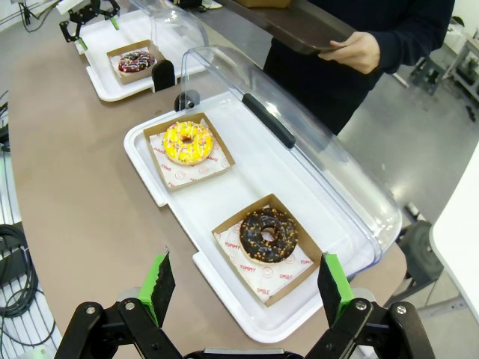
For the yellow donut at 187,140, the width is nine centimetres.
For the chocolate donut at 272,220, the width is nine centimetres.
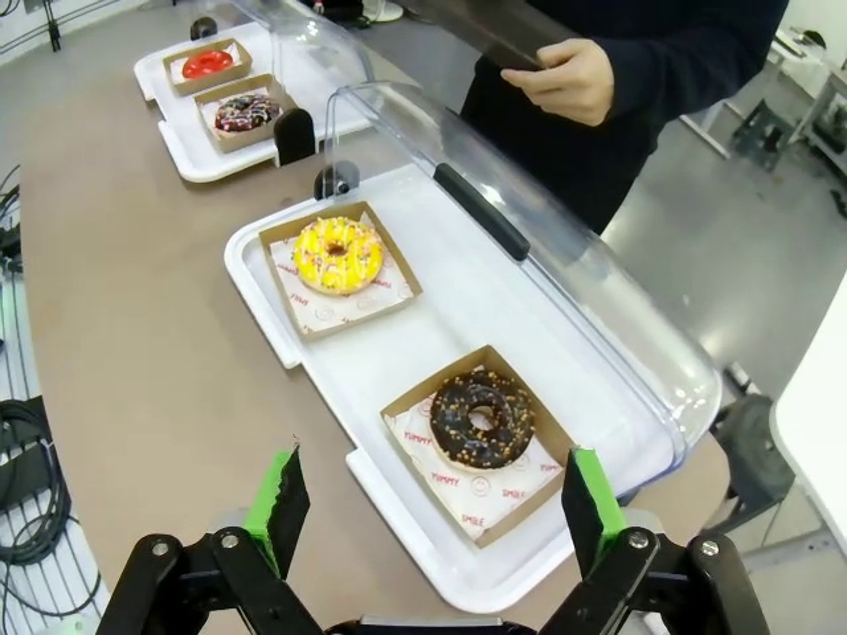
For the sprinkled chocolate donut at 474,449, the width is nine centimetres.
